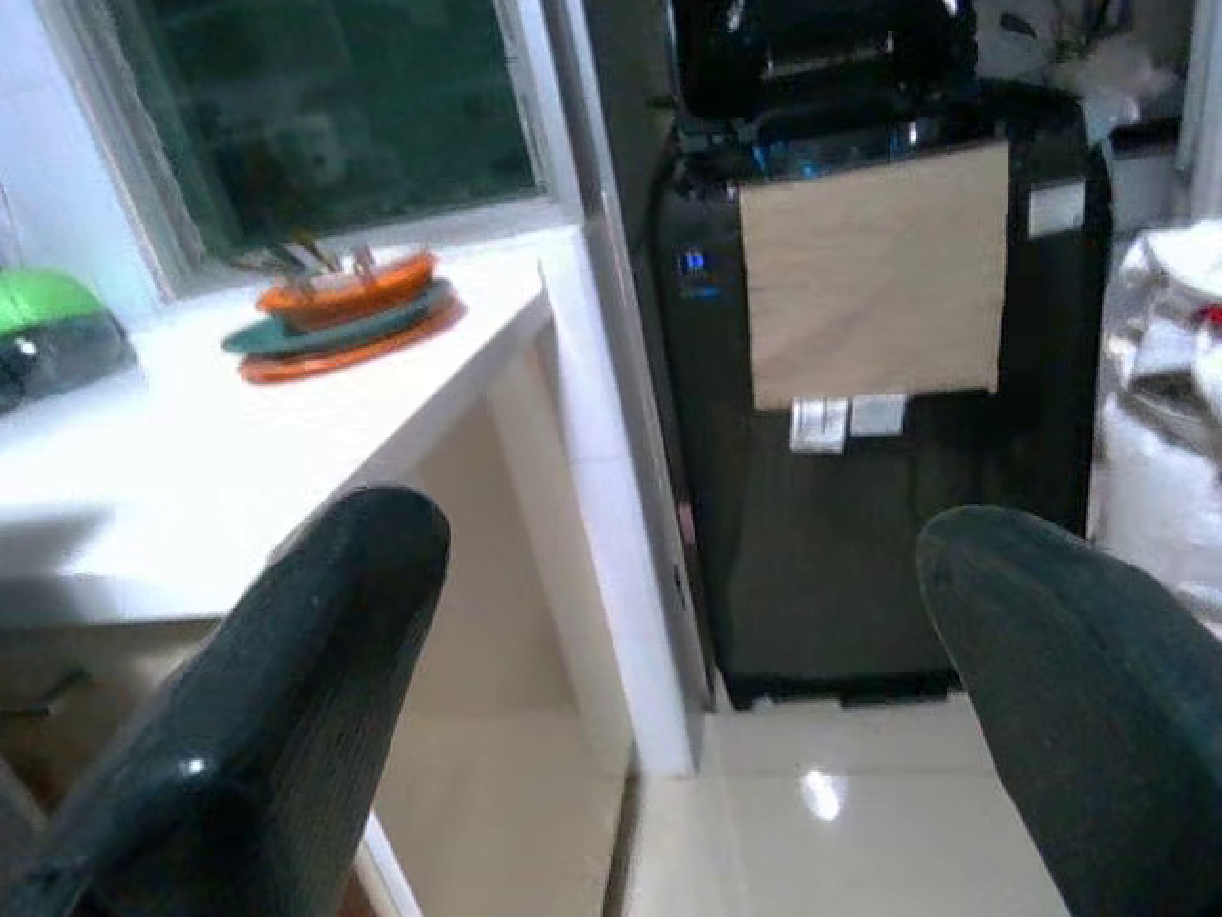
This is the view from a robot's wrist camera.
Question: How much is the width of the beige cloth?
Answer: about 30.4 cm

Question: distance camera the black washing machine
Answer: about 99.9 cm

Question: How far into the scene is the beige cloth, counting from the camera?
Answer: about 94.0 cm

